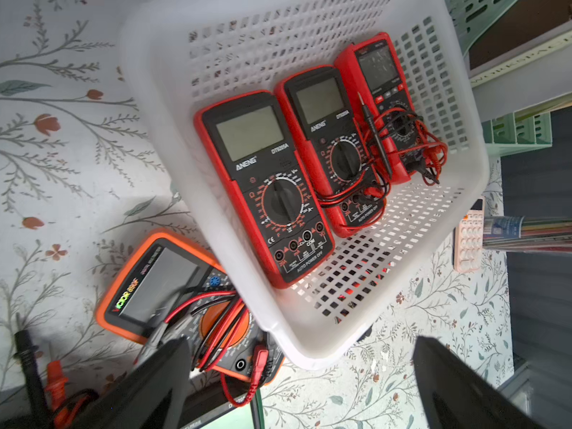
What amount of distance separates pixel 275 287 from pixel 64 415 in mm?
173

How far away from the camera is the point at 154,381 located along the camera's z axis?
0.079m

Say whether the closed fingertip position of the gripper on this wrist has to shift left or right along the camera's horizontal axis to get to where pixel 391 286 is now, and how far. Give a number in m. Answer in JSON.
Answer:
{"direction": "right", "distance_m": 0.095}

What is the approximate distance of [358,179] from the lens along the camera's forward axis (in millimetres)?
276

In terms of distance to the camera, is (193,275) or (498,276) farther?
(498,276)

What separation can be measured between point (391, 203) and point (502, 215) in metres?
0.399

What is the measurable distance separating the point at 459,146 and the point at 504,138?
154mm

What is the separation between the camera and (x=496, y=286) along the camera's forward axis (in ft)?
1.648

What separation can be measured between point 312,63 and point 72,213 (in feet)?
0.923

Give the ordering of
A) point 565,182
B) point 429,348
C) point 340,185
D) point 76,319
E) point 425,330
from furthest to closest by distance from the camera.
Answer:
1. point 565,182
2. point 425,330
3. point 340,185
4. point 76,319
5. point 429,348

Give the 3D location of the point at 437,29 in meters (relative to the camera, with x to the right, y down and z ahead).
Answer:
(0.181, -0.206, 0.277)

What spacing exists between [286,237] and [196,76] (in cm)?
15.5

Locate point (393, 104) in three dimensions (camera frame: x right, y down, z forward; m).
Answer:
(0.136, -0.130, 0.296)

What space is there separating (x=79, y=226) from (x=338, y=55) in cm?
31.2

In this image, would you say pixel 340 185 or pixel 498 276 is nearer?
pixel 340 185

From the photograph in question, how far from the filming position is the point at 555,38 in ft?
0.759

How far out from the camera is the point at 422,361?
0.287 ft

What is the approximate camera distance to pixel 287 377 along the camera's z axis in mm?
289

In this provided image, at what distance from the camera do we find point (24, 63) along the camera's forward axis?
0.199 m

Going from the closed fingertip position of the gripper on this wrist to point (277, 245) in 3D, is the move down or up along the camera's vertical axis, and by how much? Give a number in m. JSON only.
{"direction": "up", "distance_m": 0.020}

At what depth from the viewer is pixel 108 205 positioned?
21.9 cm

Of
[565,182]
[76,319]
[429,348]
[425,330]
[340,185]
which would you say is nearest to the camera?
[429,348]

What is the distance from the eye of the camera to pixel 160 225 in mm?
236

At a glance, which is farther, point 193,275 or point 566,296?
point 566,296

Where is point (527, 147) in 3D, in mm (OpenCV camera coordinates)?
(425, -110, 398)

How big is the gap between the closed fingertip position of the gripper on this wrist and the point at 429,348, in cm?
4.8

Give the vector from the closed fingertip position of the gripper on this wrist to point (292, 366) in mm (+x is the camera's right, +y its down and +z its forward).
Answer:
(3, 121, 196)
